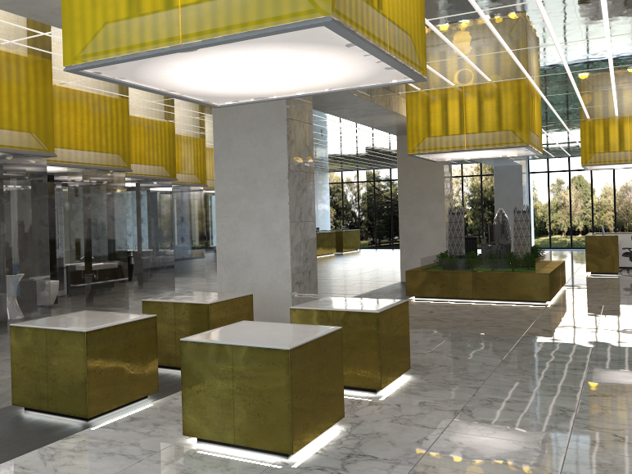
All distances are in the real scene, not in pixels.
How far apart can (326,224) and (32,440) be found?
47.0 meters

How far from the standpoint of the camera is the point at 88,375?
8.05 m

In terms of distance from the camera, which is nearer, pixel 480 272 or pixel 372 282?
pixel 480 272

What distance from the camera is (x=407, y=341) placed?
36.5 feet

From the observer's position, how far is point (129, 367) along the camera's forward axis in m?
8.82

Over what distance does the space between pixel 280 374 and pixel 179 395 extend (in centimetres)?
311

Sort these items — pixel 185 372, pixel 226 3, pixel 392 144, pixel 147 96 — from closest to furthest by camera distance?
pixel 226 3 < pixel 185 372 < pixel 147 96 < pixel 392 144

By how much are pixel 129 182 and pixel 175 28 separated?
65.1 feet

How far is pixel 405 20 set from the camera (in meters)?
8.43

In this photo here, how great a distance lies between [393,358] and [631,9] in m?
7.76

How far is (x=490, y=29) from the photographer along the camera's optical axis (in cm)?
1421

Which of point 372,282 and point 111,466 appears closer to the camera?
point 111,466

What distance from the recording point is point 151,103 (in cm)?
1981

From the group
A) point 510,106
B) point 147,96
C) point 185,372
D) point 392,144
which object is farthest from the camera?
point 392,144

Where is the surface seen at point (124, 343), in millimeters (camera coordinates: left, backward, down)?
(2433, -8727, 1379)

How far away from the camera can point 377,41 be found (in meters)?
7.40

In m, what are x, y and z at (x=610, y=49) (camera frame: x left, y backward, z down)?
(-6.27, -17.03, -4.12)

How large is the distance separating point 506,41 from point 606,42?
2.38 meters

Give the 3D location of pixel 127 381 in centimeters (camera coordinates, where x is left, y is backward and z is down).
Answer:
(241, -877, 187)

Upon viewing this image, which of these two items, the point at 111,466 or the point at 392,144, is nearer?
the point at 111,466

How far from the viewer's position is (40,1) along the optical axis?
850 cm

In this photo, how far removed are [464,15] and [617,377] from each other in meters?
6.34

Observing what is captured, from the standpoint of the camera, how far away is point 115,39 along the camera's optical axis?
275 inches
